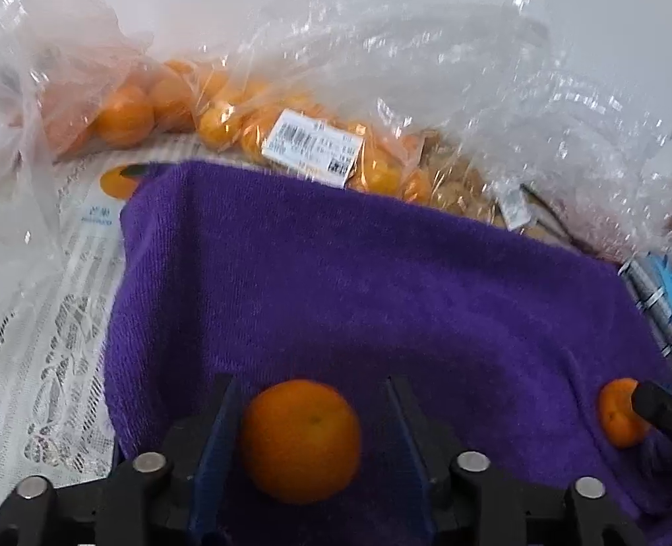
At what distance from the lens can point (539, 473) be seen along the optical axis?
6.29 inches

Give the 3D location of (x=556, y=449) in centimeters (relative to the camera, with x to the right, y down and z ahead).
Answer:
(11.6, 9.0, 17.3)

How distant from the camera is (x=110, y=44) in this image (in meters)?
0.173

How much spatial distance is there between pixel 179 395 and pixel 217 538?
2.04 inches

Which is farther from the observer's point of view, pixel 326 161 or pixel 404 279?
pixel 326 161

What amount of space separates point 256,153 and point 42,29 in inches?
6.14

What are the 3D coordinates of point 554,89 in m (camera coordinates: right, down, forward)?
(0.208, -0.173, 0.314)

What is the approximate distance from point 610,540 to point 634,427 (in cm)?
17.5

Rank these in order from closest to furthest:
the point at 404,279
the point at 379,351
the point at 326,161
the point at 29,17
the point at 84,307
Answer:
the point at 29,17 < the point at 84,307 < the point at 379,351 < the point at 404,279 < the point at 326,161

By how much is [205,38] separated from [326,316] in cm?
23.6

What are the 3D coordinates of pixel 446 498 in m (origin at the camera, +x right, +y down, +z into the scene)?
(0.022, 0.044, 0.069)

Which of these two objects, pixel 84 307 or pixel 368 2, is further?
pixel 368 2

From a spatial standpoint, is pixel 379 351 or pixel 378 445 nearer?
pixel 378 445

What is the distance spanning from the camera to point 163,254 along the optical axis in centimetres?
13.6

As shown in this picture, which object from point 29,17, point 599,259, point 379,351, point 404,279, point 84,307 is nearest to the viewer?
point 29,17

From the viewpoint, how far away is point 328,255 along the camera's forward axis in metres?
0.199

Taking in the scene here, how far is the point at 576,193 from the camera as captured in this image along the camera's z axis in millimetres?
346

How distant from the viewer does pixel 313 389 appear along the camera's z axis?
121 mm

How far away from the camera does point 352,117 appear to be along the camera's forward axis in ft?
0.861

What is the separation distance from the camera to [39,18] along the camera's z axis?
0.096 m

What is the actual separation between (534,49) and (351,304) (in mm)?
305

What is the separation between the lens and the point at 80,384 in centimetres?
12.3

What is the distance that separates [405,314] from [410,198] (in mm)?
94
